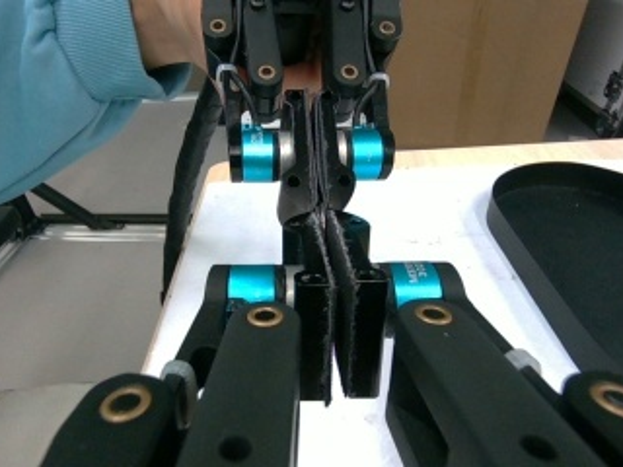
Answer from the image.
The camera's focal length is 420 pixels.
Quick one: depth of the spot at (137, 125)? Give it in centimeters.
250.1

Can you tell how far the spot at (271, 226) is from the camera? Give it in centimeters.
44.2

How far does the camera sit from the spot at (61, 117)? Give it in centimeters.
24.9

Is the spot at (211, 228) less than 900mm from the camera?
Yes

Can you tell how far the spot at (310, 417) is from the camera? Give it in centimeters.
27.2

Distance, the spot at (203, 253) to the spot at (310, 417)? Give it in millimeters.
200

